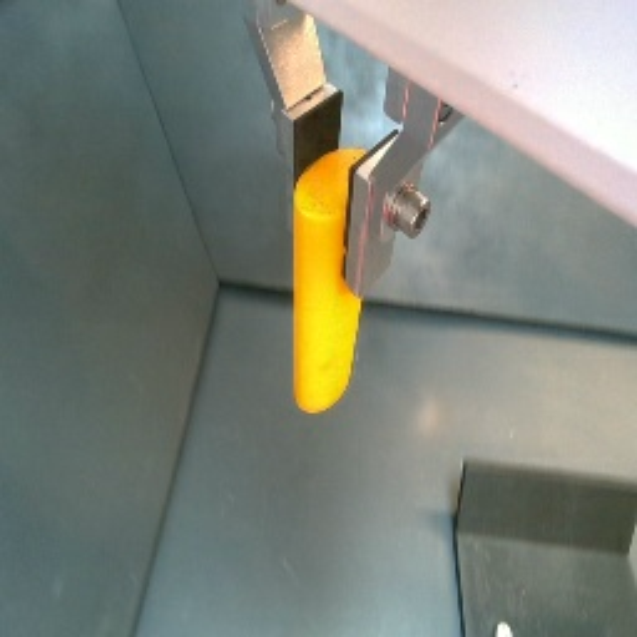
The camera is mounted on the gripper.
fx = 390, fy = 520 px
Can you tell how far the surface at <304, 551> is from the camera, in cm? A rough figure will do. Approx. 27 centimeters
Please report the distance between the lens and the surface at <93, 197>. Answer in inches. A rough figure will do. Approx. 11 inches
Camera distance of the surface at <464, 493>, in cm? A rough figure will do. Approx. 26 centimeters
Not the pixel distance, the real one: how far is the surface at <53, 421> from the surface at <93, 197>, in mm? Approx. 122 millimeters
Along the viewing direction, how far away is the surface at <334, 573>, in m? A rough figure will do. Approx. 0.26 meters
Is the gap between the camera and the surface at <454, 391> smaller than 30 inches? Yes
